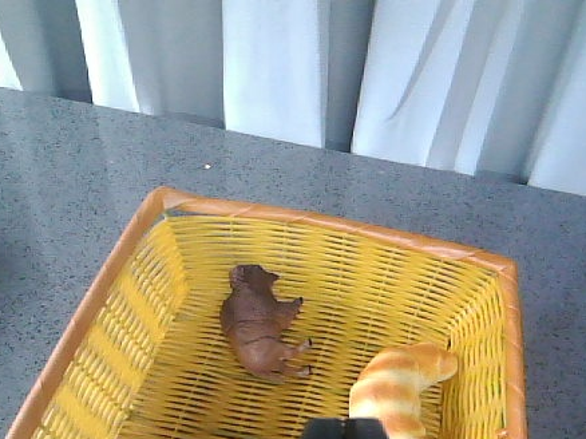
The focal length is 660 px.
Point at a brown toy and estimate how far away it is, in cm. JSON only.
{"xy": [256, 320], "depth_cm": 47.4}
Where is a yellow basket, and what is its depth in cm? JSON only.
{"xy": [142, 380], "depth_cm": 45.8}
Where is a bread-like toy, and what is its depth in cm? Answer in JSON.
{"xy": [389, 384], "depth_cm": 44.2}
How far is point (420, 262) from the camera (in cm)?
50.9
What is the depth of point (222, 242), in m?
0.508
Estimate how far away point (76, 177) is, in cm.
60.4
